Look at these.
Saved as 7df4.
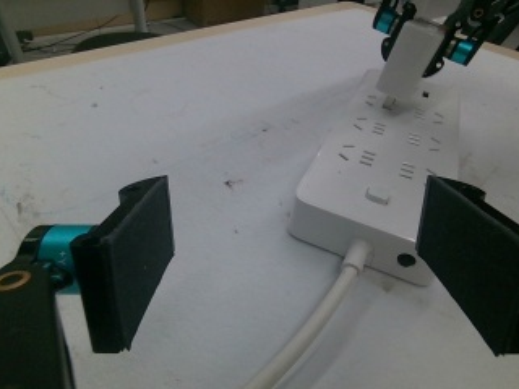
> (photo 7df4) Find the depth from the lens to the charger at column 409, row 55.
24.0 centimeters
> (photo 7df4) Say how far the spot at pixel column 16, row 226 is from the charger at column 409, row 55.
27.0 centimeters
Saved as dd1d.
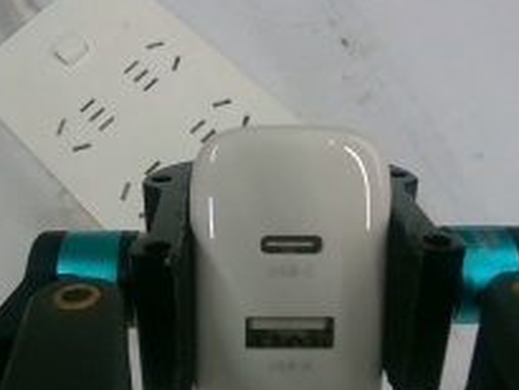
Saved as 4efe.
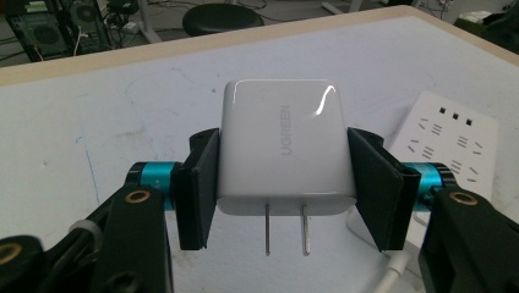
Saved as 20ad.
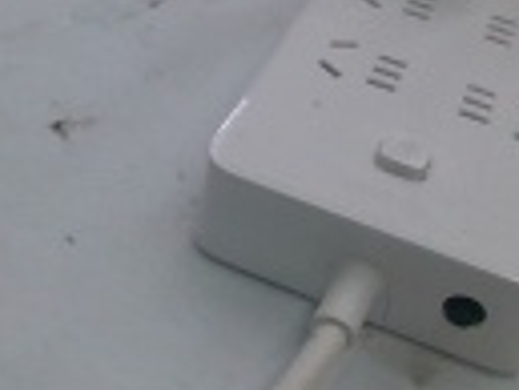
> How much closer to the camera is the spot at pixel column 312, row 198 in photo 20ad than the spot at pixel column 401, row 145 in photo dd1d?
5.4 centimeters
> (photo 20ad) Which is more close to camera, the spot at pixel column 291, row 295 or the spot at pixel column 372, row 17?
the spot at pixel column 291, row 295
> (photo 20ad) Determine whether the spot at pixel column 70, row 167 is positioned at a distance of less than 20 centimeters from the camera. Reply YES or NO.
NO
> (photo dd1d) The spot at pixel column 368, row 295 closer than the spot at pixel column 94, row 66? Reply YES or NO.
YES
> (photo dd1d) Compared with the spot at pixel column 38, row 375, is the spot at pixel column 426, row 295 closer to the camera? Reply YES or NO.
NO
